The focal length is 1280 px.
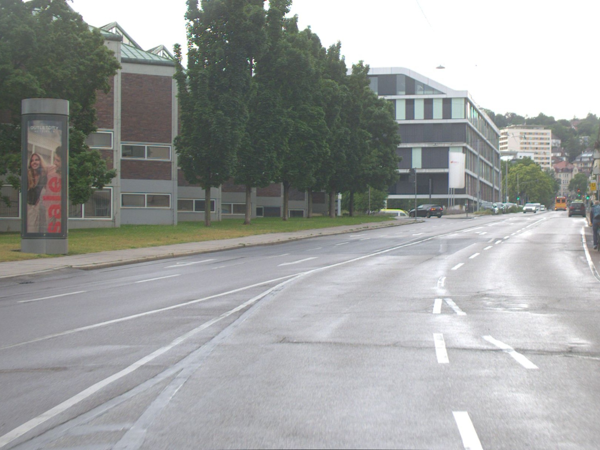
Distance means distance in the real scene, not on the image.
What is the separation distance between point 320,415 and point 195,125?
6366 cm

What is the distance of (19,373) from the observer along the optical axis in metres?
12.1

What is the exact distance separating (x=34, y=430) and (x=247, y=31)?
62.5 m

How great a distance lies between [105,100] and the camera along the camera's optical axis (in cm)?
6022

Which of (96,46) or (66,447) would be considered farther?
(96,46)

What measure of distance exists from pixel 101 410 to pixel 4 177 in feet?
141

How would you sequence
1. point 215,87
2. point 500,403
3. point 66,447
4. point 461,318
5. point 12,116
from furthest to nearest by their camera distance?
point 215,87 → point 12,116 → point 461,318 → point 500,403 → point 66,447

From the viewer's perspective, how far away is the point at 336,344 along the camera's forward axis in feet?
46.2

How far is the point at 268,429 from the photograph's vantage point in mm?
8749

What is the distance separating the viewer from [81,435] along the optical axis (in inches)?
343

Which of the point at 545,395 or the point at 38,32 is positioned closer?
the point at 545,395

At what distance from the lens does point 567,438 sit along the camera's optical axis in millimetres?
8461

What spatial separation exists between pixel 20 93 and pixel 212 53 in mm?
21466

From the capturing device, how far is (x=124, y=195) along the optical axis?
66610 millimetres

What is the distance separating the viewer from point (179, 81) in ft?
250

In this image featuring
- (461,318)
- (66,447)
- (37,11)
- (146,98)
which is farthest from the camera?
(146,98)

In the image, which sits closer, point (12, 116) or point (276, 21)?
point (12, 116)

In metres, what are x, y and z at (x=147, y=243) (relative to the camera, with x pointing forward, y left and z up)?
(45.84, 5.42, -0.64)

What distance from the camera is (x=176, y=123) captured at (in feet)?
250

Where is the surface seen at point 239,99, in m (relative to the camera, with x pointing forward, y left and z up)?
(69.85, 3.30, 6.77)

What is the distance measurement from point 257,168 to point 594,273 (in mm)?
52956

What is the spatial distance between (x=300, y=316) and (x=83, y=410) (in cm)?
836

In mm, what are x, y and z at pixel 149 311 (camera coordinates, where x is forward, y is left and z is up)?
(19429, 2269, -1294)
